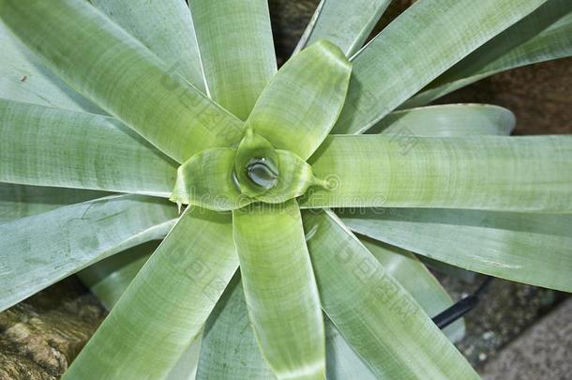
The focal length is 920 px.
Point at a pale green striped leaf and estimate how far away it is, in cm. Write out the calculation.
Position in the image: (480, 240)
Opposite edges: (343, 218), (570, 255)
Span in the image = sqrt((570 - 343)^2 + (255 - 218)^2) = 230 px
Real span: about 23.1 cm
Depth = focal length * real span / span in the image = 920 * 23.1 / 230 = 92.4 cm
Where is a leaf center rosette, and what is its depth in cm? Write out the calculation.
Position in the image: (243, 175)
Opposite edges: (175, 183), (325, 181)
Span in the image = sqrt((325 - 175)^2 + (183 - 181)^2) = 150 px
Real span: about 12.3 cm
Depth = focal length * real span / span in the image = 920 * 12.3 / 150 = 75.4 cm
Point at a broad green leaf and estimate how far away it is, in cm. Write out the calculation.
Position in the image: (444, 173)
Opposite edges: (315, 173), (570, 173)
Span in the image = 570 - 315 = 255 px
Real span: about 22.2 cm
Depth = focal length * real span / span in the image = 920 * 22.2 / 255 = 80.1 cm
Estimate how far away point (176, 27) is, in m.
0.907
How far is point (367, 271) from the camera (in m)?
0.844
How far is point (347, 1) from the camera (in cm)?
92.0
